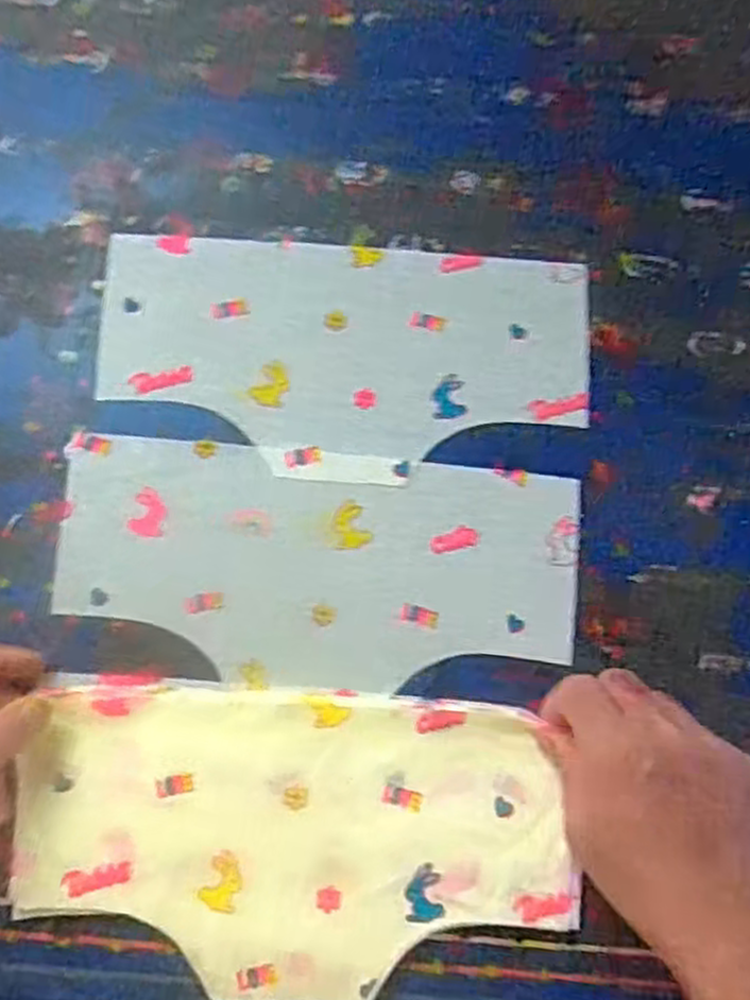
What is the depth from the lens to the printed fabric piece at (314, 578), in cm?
47.9
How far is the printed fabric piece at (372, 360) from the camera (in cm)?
50.6
